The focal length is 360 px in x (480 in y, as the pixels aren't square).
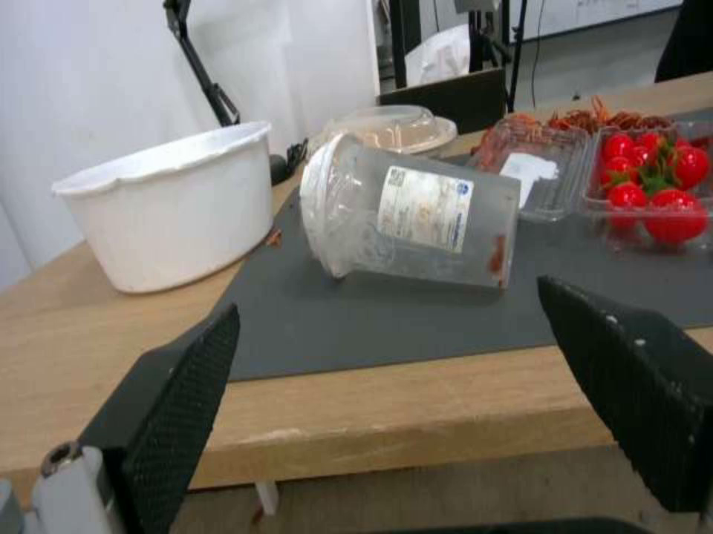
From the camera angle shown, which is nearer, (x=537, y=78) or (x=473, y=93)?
(x=473, y=93)

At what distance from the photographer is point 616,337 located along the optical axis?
0.273 ft

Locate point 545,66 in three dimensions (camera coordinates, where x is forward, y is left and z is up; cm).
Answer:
(261.0, -137.5, 110.3)

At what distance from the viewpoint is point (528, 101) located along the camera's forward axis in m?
2.667

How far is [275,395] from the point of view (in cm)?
21.9

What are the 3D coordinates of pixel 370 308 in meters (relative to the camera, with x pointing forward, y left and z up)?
(0.272, -0.012, -0.021)

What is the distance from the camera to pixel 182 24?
656mm

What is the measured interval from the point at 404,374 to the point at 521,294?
9.9 centimetres

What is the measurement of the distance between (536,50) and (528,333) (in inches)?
113.12

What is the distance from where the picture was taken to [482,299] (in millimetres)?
253

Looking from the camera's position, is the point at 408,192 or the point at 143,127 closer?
the point at 408,192

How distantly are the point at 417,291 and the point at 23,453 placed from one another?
0.266m

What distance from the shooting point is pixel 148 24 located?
73.5 cm

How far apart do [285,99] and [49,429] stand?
635 millimetres

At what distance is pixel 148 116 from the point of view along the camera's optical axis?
79.1 centimetres

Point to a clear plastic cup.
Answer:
(412, 211)

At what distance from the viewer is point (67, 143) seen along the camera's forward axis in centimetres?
81.9

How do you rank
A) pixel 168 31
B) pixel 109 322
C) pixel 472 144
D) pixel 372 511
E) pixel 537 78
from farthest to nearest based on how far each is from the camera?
pixel 537 78 > pixel 372 511 > pixel 168 31 > pixel 472 144 > pixel 109 322
